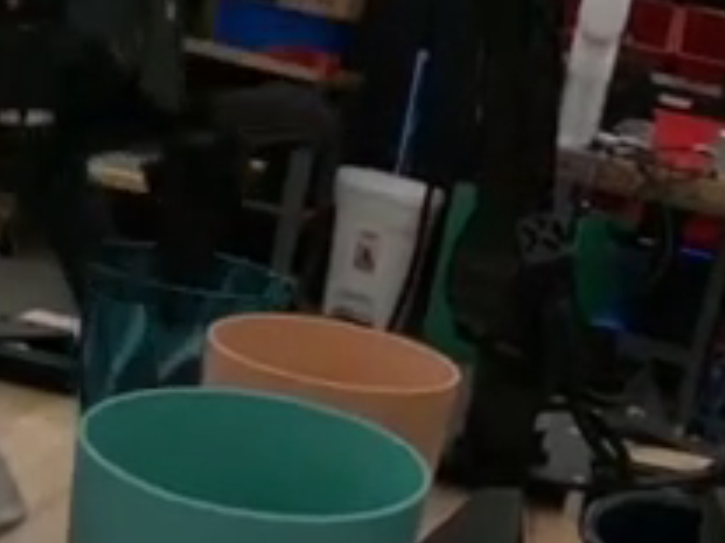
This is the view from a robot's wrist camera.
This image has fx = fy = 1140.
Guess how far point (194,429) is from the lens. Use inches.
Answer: Close to 11.2 inches.
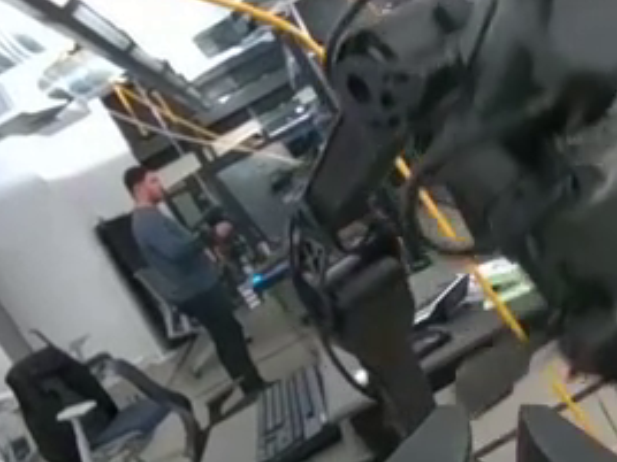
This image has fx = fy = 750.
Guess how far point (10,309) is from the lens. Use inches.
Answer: Close to 212.7 inches.
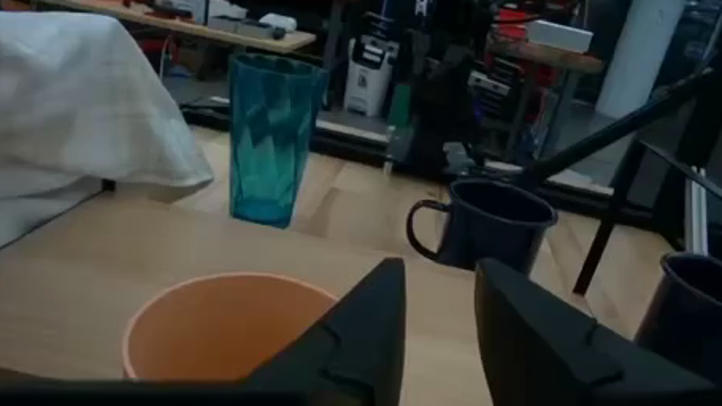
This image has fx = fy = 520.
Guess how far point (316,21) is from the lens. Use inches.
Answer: Close to 182.9 inches.
